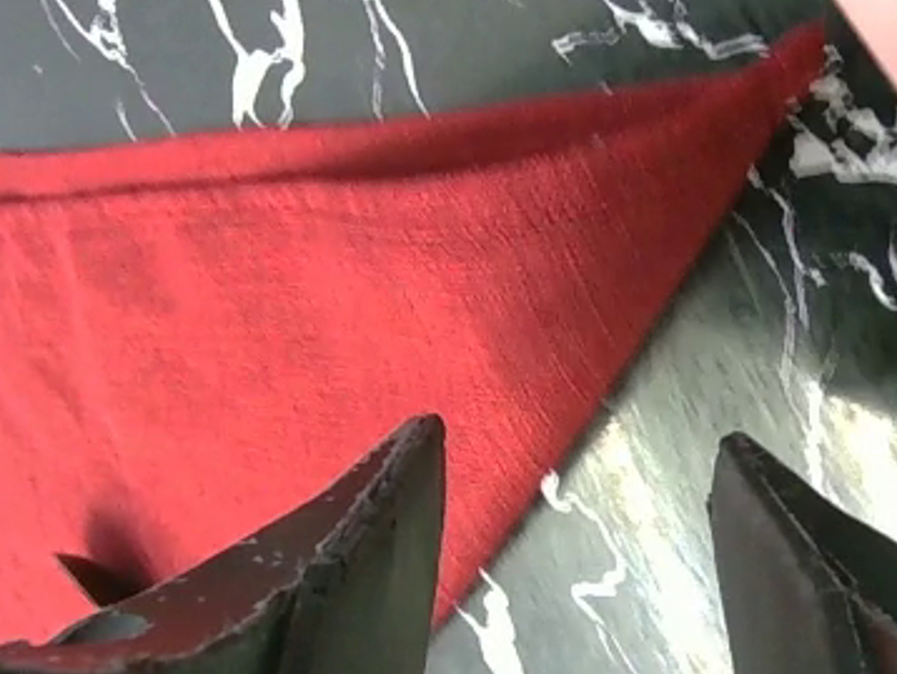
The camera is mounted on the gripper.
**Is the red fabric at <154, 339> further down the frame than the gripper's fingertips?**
No.

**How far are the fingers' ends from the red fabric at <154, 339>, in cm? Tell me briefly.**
The gap between the jaw tips and the red fabric at <154, 339> is about 16 centimeters.

